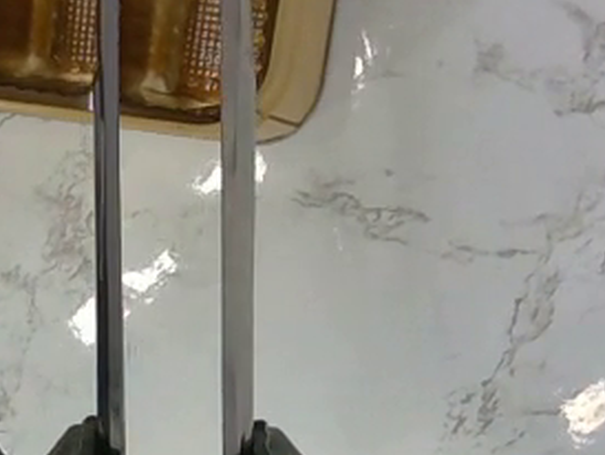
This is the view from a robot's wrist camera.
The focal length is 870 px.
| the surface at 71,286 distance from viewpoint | 11.3 inches |
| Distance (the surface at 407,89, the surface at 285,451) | 6.2 inches |
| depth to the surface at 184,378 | 11.0 inches |
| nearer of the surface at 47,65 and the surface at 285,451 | the surface at 285,451 |
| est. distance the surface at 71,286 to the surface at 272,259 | 2.8 inches |
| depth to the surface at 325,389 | 10.7 inches |
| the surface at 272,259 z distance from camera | 10.8 inches |
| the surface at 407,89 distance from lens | 10.3 inches |
